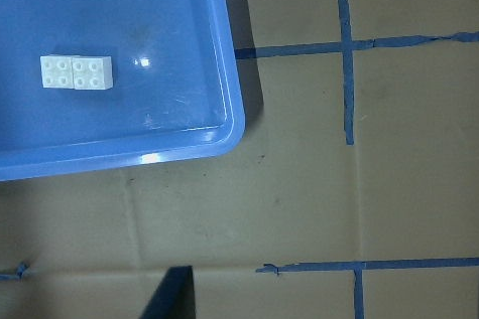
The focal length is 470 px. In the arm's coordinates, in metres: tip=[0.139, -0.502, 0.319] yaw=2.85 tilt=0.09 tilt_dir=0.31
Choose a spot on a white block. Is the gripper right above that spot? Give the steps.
White block: at (92, 70)
Going straight down, the gripper lands at: (336, 117)
Offset right in the picture ~ -0.244 m
Offset up in the picture ~ 0.052 m
Picture right, in the arm's axes = (cos(yaw), sin(yaw)) = (cos(2.85), sin(2.85)) = (-0.958, 0.287)
Picture up, in the arm's axes = (-sin(yaw), cos(yaw)) = (-0.287, -0.958)
Move = offset right * picture right + offset up * picture up = -0.244 * (-0.958, 0.287) + 0.052 * (-0.287, -0.958) = (0.219, -0.120) m
New position = tip + move = (0.139, -0.502) + (0.219, -0.120) = (0.358, -0.622) m
Length of the move = sqrt(0.219**2 + (-0.120)**2) = 0.250 m
Lined up (within 0.02 m)? 0.250 >= 0.02, so no
